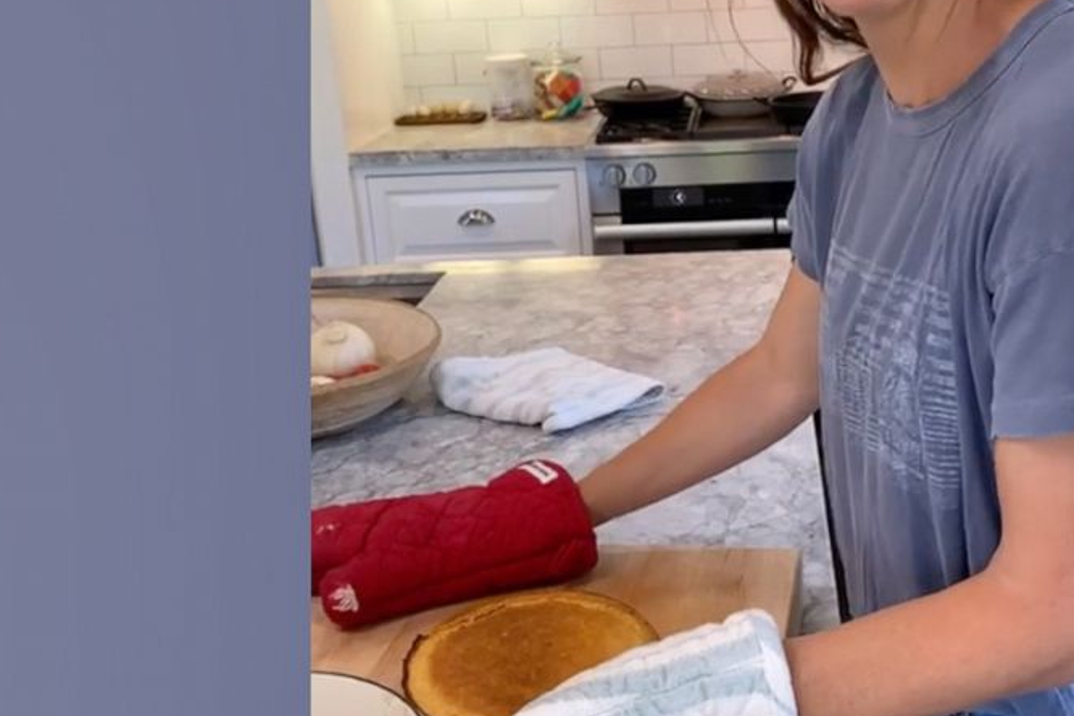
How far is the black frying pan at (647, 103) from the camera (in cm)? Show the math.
Endpoints: (592, 103), (688, 97)
Actual size ~ 23.6 cm
Size in pixels = sqrt((688 - 592)**2 + (103 - 97)**2) = 96 px
Focal length ~ 1290 px
Depth = focal length * actual size / size in pixels = 1290 * 23.6 / 96 = 317.1 cm
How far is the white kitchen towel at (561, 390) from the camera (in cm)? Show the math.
Endpoints: (442, 359), (640, 403)
Actual size ~ 21.3 cm
Size in pixels = sqrt((640 - 442)**2 + (403 - 359)**2) = 203 px
Depth = focal length * actual size / size in pixels = 1290 * 21.3 / 203 = 135.4 cm
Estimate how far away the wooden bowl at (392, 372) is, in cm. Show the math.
Endpoints: (330, 297), (330, 437)
Actual size ~ 14.7 cm
Size in pixels = 437 - 297 = 140 px
Depth = focal length * actual size / size in pixels = 1290 * 14.7 / 140 = 135.4 cm
